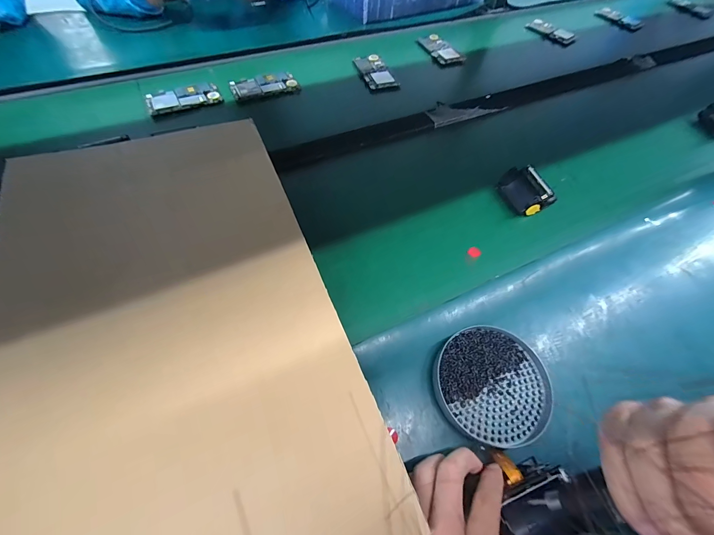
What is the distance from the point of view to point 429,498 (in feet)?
0.784

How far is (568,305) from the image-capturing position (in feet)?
1.243

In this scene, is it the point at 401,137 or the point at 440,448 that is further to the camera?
the point at 401,137

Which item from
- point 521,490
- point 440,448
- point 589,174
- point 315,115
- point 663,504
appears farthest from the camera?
point 315,115

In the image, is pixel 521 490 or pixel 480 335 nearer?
pixel 521 490

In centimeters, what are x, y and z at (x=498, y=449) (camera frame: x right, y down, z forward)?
(13.4, 17.1, 29.0)

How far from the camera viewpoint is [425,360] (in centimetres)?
33.1

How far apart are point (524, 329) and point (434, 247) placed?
148 millimetres

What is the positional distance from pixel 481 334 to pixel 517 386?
0.061 meters

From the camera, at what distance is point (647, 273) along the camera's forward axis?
0.410 metres

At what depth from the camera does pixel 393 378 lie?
1.052 feet

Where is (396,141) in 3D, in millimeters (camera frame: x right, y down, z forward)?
(69, -218, 533)

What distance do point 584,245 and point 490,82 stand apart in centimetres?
75.3

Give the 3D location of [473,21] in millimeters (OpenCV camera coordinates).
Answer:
(319, -673, 842)

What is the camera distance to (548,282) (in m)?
0.391

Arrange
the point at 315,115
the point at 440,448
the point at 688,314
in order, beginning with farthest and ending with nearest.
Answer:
the point at 315,115, the point at 688,314, the point at 440,448

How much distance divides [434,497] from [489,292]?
23.2 cm

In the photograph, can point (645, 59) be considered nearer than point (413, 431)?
No

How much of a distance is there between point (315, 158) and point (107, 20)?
638 millimetres

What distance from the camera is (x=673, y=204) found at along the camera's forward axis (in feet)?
1.566

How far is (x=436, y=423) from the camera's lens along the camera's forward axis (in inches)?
12.11

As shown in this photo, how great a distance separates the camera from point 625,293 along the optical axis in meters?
0.390

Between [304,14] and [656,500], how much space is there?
104.6cm
